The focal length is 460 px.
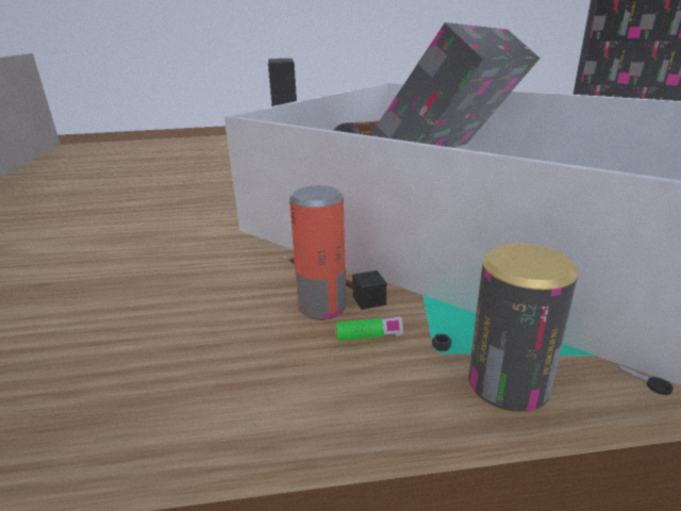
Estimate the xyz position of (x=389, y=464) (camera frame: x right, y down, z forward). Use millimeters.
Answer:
(37, 155, 345)

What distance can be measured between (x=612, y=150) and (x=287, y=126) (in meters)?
0.496

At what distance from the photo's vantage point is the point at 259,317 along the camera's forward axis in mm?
501

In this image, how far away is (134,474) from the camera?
1.084 ft

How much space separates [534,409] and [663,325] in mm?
131

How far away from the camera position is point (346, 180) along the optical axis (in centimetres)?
54.0

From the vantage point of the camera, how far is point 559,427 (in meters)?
0.357

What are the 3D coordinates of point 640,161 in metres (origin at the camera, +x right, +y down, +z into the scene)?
(0.443, -0.139, 0.688)

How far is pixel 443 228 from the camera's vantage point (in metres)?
0.482

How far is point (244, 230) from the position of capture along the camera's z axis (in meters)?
0.703

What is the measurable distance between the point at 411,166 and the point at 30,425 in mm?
408

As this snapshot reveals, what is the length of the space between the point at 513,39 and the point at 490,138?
0.206 metres

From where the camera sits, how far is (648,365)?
40.3 cm

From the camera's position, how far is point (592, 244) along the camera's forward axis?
1.296 feet

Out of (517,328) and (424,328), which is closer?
(517,328)

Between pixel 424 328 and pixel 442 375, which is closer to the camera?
pixel 442 375

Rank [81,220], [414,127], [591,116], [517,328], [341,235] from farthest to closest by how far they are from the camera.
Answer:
[81,220] > [591,116] > [414,127] > [341,235] > [517,328]
